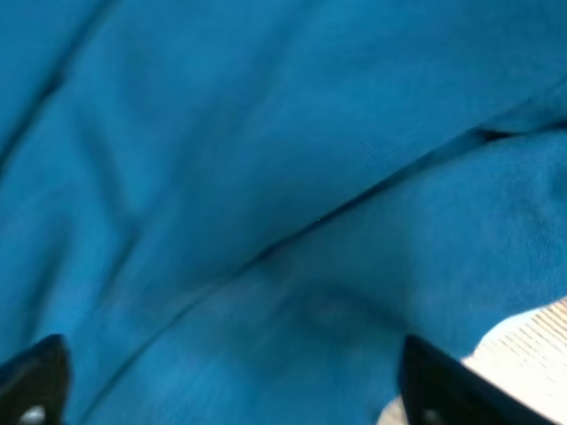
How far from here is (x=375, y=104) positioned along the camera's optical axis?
0.134 metres

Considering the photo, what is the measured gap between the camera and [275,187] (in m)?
0.138

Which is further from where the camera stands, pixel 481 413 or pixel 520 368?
pixel 520 368

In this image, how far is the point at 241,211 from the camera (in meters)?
0.141

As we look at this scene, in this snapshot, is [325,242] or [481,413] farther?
[325,242]

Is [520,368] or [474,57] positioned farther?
[520,368]

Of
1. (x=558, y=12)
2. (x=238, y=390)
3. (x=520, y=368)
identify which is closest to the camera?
(x=558, y=12)

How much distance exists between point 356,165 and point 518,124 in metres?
0.051

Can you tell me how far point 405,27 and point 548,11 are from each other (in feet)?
0.127

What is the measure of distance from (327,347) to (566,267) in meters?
0.084

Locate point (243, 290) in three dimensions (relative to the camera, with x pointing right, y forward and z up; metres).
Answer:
(-0.014, 0.147, -0.027)

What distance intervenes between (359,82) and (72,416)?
15.1 cm

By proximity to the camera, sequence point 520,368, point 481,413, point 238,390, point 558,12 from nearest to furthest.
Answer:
point 481,413 → point 558,12 → point 238,390 → point 520,368

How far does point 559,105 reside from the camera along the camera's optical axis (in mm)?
133

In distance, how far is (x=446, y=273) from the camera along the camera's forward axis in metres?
0.142

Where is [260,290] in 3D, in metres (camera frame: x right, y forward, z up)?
(-0.008, 0.147, -0.027)

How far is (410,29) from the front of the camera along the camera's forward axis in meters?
0.132

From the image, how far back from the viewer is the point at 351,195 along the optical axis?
140mm

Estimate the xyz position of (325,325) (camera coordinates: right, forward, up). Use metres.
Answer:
(0.014, 0.151, -0.040)

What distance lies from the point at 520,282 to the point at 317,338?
7.0 centimetres

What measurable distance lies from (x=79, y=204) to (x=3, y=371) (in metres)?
0.082

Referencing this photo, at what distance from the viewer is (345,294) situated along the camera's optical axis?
146mm

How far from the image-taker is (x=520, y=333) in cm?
18.3
